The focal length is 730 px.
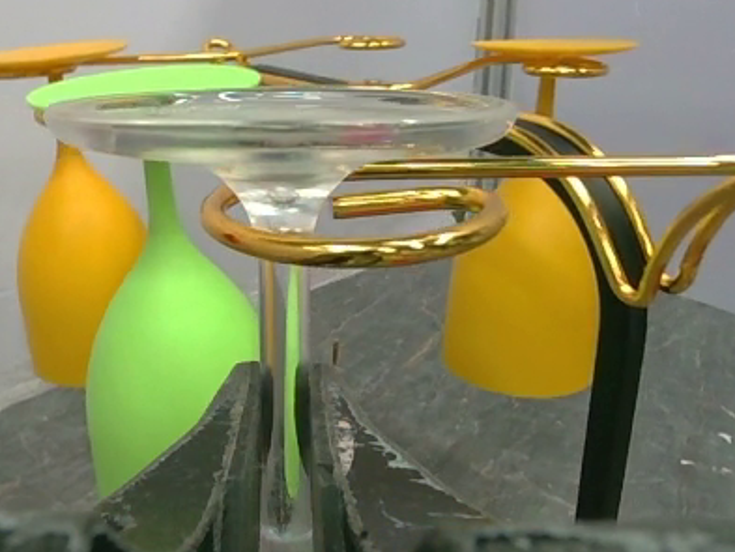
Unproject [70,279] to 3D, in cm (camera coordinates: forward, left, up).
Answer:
(35.5, 15.0, -0.2)

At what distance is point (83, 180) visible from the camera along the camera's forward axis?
363mm

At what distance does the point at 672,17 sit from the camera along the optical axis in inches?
28.24

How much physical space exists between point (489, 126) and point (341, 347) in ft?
1.786

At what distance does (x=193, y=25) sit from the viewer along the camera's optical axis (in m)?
0.585

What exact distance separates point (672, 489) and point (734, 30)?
0.426 m

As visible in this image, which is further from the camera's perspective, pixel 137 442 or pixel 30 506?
pixel 30 506

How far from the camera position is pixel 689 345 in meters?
0.655

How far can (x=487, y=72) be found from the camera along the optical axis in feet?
2.817

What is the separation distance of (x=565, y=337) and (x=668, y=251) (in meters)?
0.180

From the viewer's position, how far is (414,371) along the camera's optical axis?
24.11 inches

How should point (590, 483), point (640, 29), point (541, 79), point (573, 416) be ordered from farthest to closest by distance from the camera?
point (640, 29), point (573, 416), point (541, 79), point (590, 483)

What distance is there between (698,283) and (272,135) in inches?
29.79

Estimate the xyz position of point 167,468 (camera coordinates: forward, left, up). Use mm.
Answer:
(90, 25, -24)

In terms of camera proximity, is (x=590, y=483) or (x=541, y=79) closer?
(x=590, y=483)

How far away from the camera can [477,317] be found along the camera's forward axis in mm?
373

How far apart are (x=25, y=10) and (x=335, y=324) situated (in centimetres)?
36.8

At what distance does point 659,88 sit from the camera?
2.447 feet

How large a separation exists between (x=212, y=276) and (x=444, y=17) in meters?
0.616

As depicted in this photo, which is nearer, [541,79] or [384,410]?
[541,79]

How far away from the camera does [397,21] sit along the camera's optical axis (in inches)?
29.50

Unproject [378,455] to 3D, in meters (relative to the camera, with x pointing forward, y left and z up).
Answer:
(0.096, -0.001, -0.024)

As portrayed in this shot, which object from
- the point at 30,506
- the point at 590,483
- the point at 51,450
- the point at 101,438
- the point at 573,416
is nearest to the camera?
the point at 590,483
